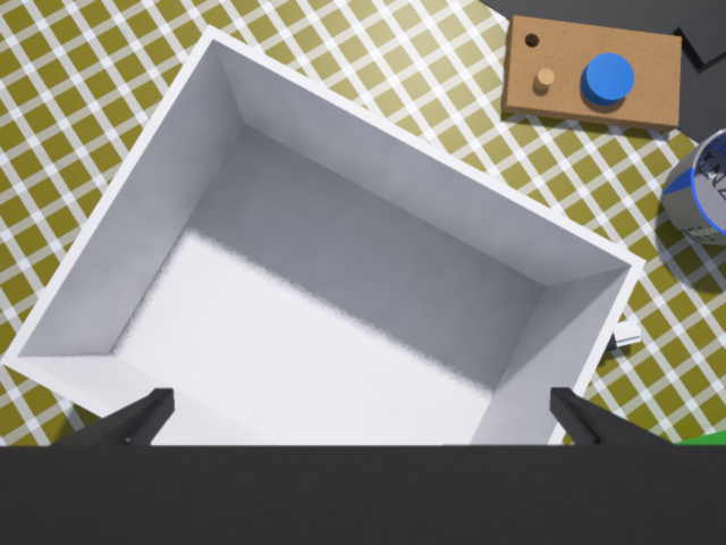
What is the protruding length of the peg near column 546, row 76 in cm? 0.7 cm.
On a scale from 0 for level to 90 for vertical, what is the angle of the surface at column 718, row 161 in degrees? 0 degrees.
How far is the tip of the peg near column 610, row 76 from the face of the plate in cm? 0.8 cm.
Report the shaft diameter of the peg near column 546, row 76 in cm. 0.9 cm.
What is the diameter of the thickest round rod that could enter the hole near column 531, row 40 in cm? 0.8 cm.
